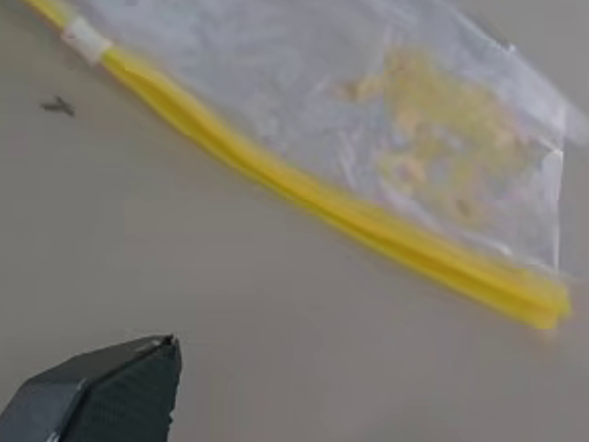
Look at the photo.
The spot at [559, 154] or the spot at [263, 164]: which one is nearer the camera?
The spot at [263, 164]
how far the spot at [263, 164] from the spot at [440, 239]
I need it in meters.
~0.066 meters
Along the viewing direction, how far away is the spot at [107, 396]? I need it in meters.
~0.080 meters
From where this photo was taken, how far away is the spot at [57, 136]? I need it in meters.
~0.223 meters
Check which of the spot at [408, 428] and the spot at [440, 239] is farther from the camera.
The spot at [440, 239]
please estimate depth for the spot at [158, 154]
I need it in meters.
~0.236 meters
